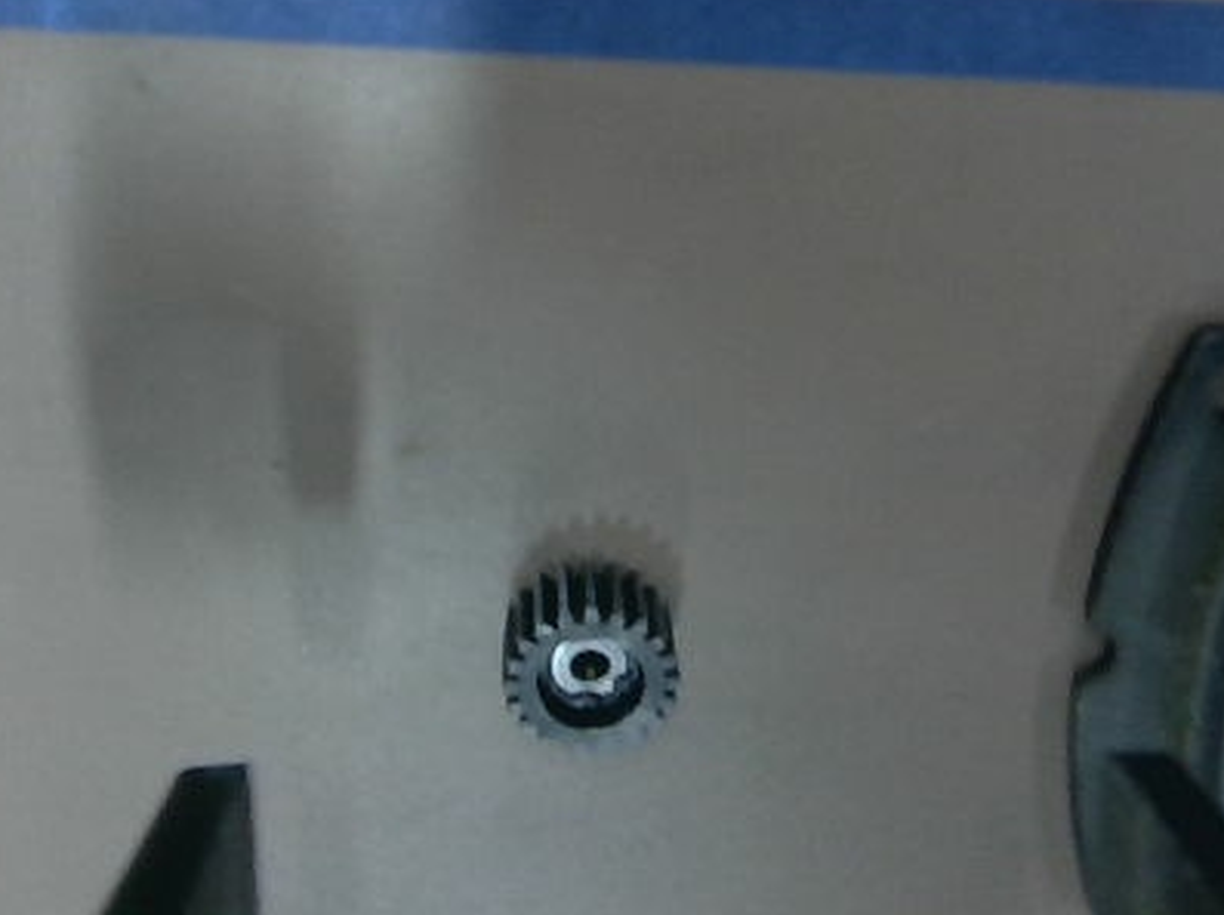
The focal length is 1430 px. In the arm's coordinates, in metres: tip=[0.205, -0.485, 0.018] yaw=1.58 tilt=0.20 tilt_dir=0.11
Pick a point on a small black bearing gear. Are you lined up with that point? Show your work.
Small black bearing gear: at (587, 648)
Spot straight below the gripper: (656, 712)
Offset right in the picture ≈ -0.008 m
Offset up in the picture ≈ 0.008 m
Picture right, in the arm's axes = (cos(yaw), sin(yaw)) = (cos(1.58), sin(1.58)) = (-0.009, 1.000)
Picture up, in the arm's axes = (-sin(yaw), cos(yaw)) = (-1.000, -0.009)
Move = offset right × picture right + offset up × picture up = -0.008 × (-0.009, 1.000) + 0.008 × (-1.000, -0.009) = (-0.008, -0.008) m
Target = tip + move = (0.205, -0.485) + (-0.008, -0.008) = (0.197, -0.493) m
Distance to move = √((-0.008)² + (-0.008)²) = 0.011 m
Lined up (within 0.02 m)? 0.011 < 0.02, so yes
